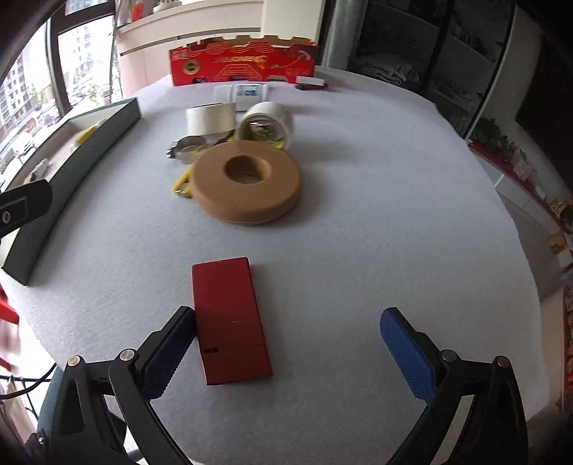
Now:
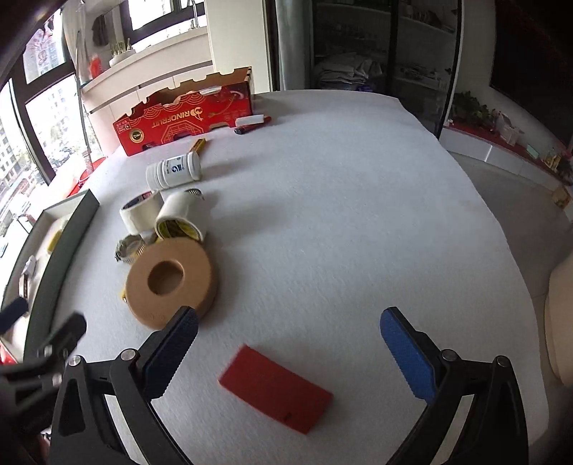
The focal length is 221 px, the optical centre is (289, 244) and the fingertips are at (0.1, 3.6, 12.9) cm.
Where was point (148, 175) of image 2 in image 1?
[218, 92]
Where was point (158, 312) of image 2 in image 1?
[237, 196]
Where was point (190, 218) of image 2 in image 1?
[286, 123]
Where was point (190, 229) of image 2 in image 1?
[276, 136]
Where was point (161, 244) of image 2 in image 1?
[239, 142]
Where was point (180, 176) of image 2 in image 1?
[252, 101]
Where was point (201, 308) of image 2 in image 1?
[283, 207]
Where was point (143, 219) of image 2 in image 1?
[214, 121]
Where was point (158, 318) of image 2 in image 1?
[239, 203]
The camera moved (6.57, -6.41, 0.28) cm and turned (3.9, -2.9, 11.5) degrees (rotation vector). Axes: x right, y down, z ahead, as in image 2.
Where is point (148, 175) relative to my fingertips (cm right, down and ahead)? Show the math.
Same point in image 1: (218, 92)
Lens distortion: too large to triangulate
Depth ≈ 22.9 cm
Right of the camera ≈ -17.7 cm
Down from the camera ≈ -8.8 cm
From the fingertips = (right, down, depth) - fingertips = (-17.7, -8.8, 22.9) - (0.1, 3.6, 12.9) = (-17.8, -12.4, 10.0) cm
If I closed now, would that point be between the fingertips? no
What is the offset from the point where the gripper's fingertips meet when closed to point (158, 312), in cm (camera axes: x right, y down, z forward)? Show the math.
Same point in image 1: (237, 196)
Lens distortion: too large to triangulate
Depth ≈ 13.7 cm
Right of the camera ≈ -9.6 cm
Down from the camera ≈ 5.0 cm
From the fingertips = (right, down, depth) - fingertips = (-9.6, 5.0, 13.7) - (0.1, 3.6, 12.9) = (-9.7, 1.4, 0.8) cm
If I closed now, would that point be between the fingertips? no
